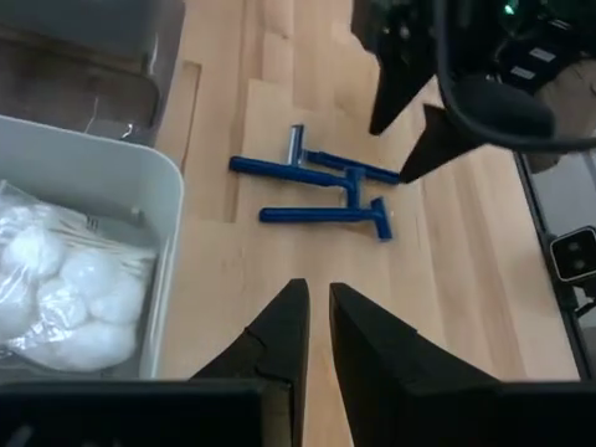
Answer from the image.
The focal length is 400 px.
The TCP reaches the white bin at [107, 178] after a tool-frame translation of 112 mm to the left, 3 mm up and 131 mm forward.
